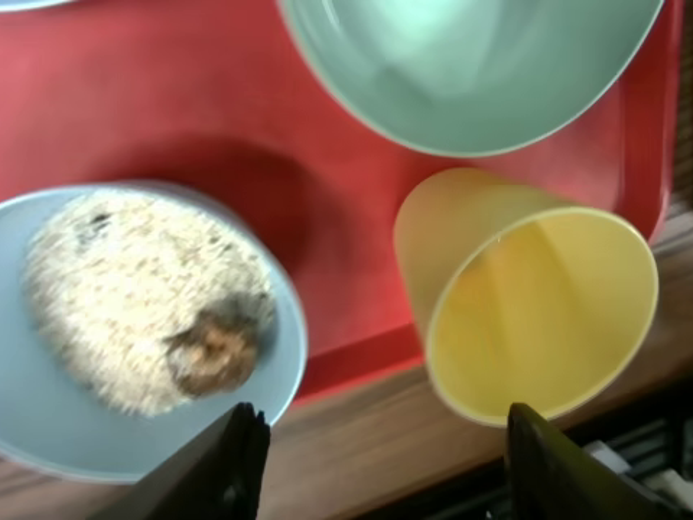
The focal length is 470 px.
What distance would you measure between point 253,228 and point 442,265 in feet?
0.306

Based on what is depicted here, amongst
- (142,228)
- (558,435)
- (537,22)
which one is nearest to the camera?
(558,435)

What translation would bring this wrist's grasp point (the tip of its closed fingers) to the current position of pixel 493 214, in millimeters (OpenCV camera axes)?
(34, -47, 36)

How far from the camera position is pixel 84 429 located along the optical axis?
0.198 metres

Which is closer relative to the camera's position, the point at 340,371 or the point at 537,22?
the point at 537,22

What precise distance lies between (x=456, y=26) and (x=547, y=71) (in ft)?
0.128

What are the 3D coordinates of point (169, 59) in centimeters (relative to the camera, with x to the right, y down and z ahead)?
(-6.1, -6.9, 16.6)

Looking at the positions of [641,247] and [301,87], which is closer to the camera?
[641,247]

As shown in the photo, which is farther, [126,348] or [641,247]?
[126,348]

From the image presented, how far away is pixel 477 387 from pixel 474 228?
0.199ft

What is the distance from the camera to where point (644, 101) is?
184 mm

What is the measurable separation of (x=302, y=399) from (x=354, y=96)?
0.137m

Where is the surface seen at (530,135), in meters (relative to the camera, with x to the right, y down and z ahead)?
(0.058, -0.039, 0.143)

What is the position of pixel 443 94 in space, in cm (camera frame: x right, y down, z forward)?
(3.6, -6.1, 17.0)

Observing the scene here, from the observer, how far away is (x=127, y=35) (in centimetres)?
16.2

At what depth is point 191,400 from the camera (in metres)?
0.203

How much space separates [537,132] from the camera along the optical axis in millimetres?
142

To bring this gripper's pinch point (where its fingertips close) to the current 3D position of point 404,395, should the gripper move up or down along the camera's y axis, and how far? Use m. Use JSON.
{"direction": "down", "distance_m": 0.039}

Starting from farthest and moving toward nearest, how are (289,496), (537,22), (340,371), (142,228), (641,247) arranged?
(289,496)
(340,371)
(142,228)
(537,22)
(641,247)

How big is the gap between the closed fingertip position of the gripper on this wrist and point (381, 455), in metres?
0.192

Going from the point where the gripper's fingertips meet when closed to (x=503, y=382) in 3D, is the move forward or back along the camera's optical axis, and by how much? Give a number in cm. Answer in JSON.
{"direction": "forward", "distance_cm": 6.9}

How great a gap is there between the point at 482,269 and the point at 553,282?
34 mm

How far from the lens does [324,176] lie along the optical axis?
19.1 centimetres

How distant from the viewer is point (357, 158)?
0.622 feet

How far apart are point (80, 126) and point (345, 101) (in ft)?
0.324

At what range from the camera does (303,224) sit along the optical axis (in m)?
0.198

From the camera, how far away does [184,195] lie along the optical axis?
6.37 inches
